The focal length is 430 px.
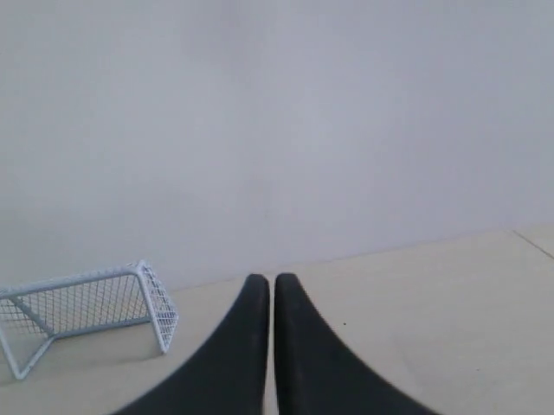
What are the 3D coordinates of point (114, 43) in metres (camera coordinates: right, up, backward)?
(-0.217, 0.198, -0.580)

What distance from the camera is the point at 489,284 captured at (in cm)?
57.3

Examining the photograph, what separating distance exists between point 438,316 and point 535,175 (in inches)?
12.20

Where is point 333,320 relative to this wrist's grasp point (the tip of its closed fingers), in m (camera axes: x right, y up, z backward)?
(0.076, -0.138, -0.436)

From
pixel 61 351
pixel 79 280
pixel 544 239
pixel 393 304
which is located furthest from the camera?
pixel 544 239

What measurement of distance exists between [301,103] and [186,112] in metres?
0.167

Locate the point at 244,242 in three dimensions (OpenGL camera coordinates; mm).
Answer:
(-51, -86, -695)

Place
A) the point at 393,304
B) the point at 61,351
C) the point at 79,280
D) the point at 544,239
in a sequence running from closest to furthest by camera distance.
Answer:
the point at 79,280
the point at 393,304
the point at 61,351
the point at 544,239

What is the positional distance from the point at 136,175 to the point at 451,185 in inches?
19.22

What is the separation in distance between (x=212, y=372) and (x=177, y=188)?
60.5cm

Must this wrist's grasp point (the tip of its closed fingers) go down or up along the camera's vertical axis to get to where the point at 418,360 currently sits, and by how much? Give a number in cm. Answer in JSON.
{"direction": "down", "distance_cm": 15.0}

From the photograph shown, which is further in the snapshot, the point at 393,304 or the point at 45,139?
the point at 45,139

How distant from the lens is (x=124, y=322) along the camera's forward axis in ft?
2.111

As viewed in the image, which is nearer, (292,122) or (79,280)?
(79,280)

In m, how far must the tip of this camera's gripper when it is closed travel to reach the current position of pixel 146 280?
0.453

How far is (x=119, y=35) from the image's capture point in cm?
57.7

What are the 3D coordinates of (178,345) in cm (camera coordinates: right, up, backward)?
(-12.9, -20.6, -56.9)

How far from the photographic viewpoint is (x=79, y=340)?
63.1 centimetres

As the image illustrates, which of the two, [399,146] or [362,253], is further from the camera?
[362,253]

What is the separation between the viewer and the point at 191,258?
27.63 inches

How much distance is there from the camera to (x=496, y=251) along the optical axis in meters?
0.651

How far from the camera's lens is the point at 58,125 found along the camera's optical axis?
0.617m

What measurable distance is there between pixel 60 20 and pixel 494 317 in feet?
2.167

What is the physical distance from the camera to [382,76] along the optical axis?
1.998 feet

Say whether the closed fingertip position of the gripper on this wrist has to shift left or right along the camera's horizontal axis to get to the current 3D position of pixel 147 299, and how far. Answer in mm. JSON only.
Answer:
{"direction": "left", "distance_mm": 157}

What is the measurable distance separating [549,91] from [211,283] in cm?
59.6

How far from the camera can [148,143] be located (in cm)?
63.1
